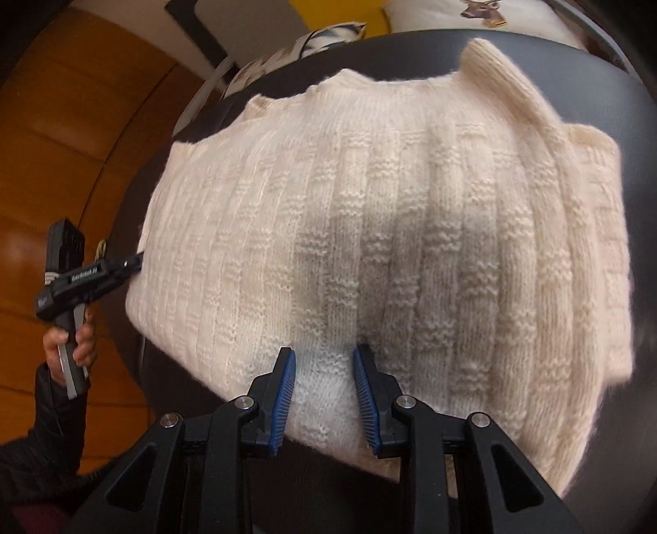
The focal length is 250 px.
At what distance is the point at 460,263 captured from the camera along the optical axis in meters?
0.097

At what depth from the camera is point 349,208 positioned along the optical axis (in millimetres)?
128

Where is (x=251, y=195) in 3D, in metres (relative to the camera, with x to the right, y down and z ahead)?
(-0.054, -0.067, 0.175)

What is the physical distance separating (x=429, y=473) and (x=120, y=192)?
1435mm

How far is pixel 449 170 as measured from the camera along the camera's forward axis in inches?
4.11

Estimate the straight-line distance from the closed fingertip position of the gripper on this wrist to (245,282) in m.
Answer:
0.071

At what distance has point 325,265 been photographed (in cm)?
13.4

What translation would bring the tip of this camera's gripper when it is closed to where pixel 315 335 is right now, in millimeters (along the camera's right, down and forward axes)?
(-5, -10, 3)

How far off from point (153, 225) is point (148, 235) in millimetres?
18

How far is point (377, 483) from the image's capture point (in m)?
0.118

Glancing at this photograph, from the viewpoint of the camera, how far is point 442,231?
10.3 cm

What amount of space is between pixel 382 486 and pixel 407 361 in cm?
8.8

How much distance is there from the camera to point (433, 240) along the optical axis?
105 mm

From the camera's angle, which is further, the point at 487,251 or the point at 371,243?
the point at 371,243

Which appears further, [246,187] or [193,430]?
[246,187]

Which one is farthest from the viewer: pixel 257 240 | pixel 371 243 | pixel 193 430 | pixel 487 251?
pixel 257 240

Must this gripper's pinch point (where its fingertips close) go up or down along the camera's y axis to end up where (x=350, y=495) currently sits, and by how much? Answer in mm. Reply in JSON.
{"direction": "down", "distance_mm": 100}

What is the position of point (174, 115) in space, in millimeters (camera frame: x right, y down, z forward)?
(-863, -985, 1017)

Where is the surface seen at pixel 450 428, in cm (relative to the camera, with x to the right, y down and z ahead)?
(4.3, 4.8, 6.8)

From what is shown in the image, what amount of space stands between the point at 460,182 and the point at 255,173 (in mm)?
148

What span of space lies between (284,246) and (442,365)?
10.8 centimetres

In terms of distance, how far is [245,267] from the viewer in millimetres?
161

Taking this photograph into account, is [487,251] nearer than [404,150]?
Yes

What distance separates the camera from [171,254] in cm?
22.3

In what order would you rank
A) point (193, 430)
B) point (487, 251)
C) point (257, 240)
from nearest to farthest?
point (193, 430) < point (487, 251) < point (257, 240)

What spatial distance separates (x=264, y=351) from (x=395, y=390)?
83 millimetres

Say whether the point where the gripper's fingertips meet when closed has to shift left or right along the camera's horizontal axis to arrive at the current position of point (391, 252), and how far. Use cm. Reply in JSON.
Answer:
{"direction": "right", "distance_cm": 3.1}
